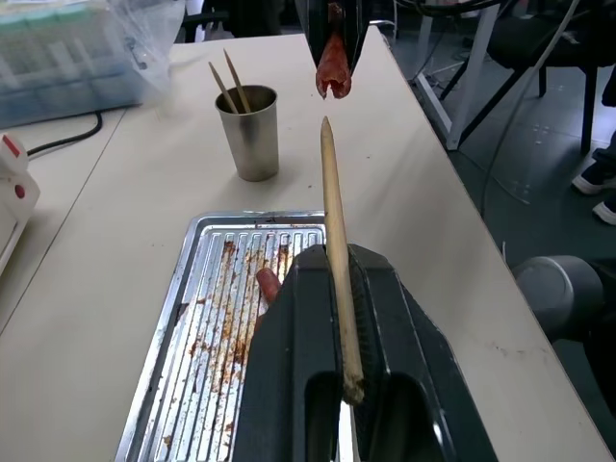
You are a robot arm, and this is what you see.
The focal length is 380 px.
Seen from the camera, the surface at [412, 231] lies at a depth of 34 cm.
A string stretched from the surface at [181, 372] to the surface at [343, 56] would measure 22 cm.
The surface at [156, 324] is at a depth of 29 cm.
From the lens, the surface at [169, 130] is about 51 cm away.
